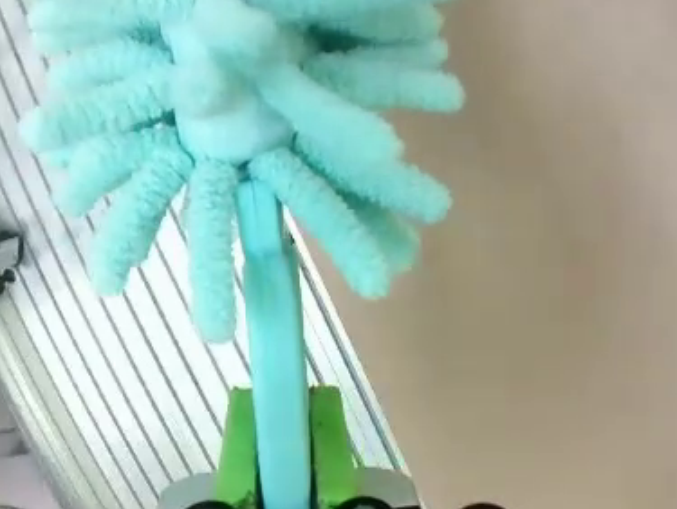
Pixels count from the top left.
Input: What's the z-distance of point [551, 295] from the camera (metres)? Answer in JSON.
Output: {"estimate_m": 0.313}
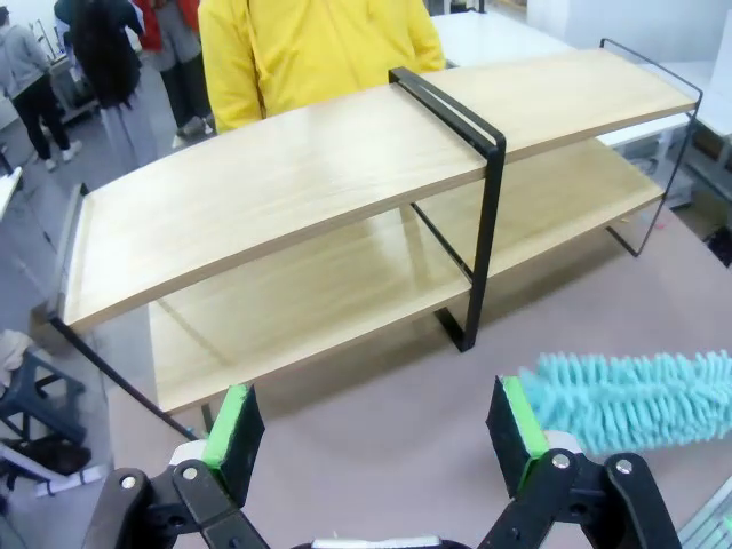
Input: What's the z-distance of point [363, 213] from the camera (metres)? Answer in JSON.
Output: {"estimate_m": 0.334}
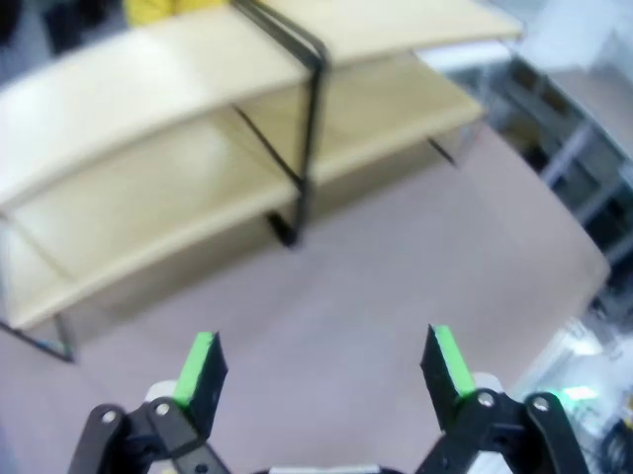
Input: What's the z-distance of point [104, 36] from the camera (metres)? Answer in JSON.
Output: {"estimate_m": 2.506}
